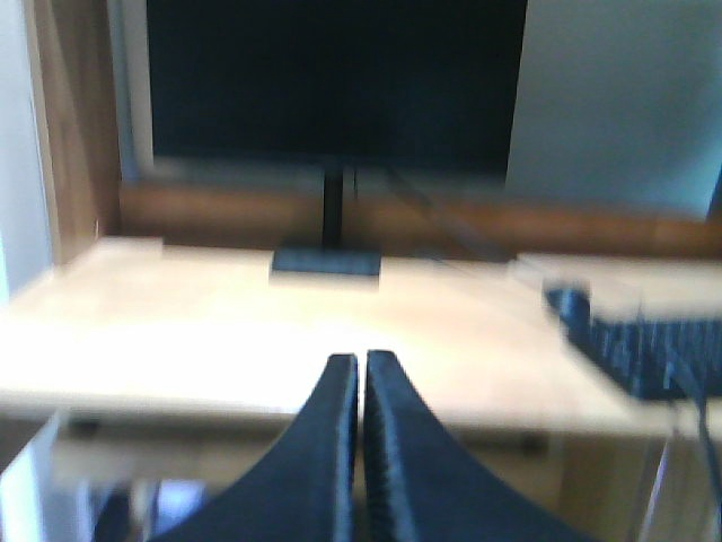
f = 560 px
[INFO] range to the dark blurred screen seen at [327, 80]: 862 mm
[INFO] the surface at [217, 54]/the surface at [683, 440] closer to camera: the surface at [683, 440]
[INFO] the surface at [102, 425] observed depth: 589 mm
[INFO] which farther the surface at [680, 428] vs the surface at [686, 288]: the surface at [686, 288]
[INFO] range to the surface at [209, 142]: 888 mm
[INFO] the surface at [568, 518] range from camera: 728 mm
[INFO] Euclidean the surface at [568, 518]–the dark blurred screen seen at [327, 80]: 700 mm
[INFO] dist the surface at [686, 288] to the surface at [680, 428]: 476 mm
